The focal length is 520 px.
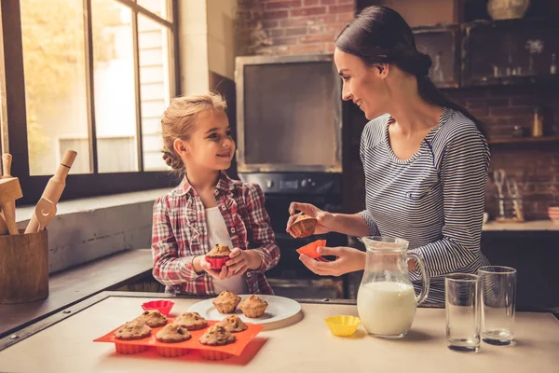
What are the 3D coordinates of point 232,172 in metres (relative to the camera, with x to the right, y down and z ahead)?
(-0.34, -0.11, 3.78)

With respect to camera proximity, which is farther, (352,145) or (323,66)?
(352,145)

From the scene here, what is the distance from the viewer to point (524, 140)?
3.53m

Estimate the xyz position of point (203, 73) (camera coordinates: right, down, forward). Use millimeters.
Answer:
(-509, -758, 3471)

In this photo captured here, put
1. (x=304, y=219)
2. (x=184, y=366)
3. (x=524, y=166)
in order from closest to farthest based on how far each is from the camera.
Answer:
1. (x=184, y=366)
2. (x=304, y=219)
3. (x=524, y=166)

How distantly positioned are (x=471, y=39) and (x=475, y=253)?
2447 mm

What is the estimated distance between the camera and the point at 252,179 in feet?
10.5

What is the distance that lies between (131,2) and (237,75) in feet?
2.42

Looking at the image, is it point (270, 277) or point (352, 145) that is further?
point (352, 145)

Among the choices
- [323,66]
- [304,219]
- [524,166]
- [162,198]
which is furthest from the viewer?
[524,166]

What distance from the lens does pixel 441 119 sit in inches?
56.9

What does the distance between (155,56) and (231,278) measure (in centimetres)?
211

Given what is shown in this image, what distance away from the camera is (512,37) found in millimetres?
3320

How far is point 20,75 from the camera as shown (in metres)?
2.09

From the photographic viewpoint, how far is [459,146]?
52.6 inches

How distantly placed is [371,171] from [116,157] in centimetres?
175

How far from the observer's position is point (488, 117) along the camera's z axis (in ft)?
12.4

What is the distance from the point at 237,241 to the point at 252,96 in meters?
1.71

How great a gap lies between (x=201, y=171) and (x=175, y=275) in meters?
0.41

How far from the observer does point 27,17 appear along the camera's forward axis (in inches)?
84.0

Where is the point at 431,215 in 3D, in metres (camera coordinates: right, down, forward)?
(0.42, 0.08, 1.43)

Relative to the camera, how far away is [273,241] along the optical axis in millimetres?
1793

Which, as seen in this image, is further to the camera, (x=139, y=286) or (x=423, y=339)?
(x=139, y=286)
